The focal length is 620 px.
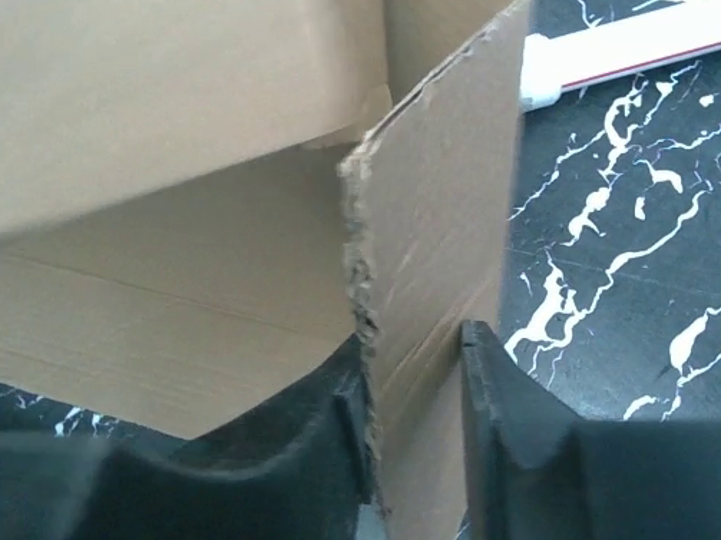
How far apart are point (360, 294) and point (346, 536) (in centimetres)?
3.9

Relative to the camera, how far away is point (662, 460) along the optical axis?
31 millimetres

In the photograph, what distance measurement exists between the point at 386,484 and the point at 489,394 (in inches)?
1.86

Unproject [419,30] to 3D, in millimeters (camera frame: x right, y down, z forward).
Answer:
(16, -62, 161)

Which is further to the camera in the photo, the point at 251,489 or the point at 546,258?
the point at 546,258

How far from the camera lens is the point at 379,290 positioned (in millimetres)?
107

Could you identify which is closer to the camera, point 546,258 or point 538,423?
point 538,423

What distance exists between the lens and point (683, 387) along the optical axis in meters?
0.240

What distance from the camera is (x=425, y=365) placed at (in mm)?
133

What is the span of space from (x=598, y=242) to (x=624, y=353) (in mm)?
51

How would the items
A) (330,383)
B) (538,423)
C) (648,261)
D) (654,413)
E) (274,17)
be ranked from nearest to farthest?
(538,423) → (330,383) → (274,17) → (654,413) → (648,261)

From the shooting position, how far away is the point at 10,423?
0.306 m

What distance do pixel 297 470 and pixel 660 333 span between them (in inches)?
8.80

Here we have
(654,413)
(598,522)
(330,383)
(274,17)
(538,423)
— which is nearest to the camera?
(598,522)

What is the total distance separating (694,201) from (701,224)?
0.46 inches

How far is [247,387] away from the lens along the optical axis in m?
0.272

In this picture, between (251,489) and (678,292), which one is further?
(678,292)

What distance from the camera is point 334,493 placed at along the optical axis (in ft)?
0.302

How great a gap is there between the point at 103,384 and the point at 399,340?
214 mm

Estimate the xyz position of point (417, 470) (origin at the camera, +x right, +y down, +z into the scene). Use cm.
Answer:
(1.4, 4.7, 14.7)

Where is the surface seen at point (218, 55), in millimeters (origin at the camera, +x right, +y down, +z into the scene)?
(-30, -46, 138)

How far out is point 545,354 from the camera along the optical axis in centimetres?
25.8

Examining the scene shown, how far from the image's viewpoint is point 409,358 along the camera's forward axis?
12.6 centimetres
